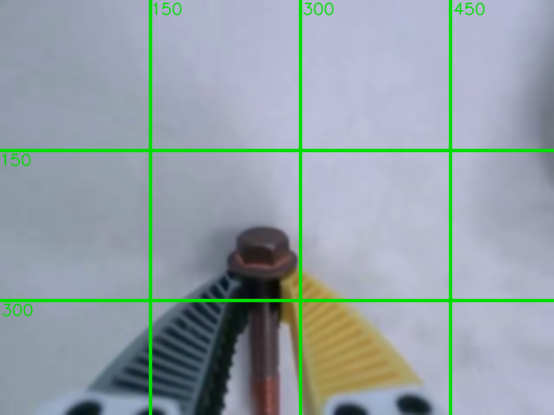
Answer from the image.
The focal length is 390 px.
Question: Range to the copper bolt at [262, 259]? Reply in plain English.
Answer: Around 0.119 meters.

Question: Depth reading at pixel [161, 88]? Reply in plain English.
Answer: I'd say 0.124 meters.

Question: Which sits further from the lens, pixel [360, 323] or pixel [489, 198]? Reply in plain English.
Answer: That's pixel [489, 198].

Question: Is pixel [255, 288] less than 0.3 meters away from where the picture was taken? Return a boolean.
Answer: true

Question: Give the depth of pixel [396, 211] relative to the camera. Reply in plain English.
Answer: Pixel [396, 211] sits about 0.134 meters away.

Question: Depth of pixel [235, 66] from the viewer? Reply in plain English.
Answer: Pixel [235, 66] sits about 0.122 meters away.

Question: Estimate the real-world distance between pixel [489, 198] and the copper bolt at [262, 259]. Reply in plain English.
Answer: It comes to 0.080 meters.

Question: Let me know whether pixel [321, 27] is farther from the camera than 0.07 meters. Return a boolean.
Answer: true

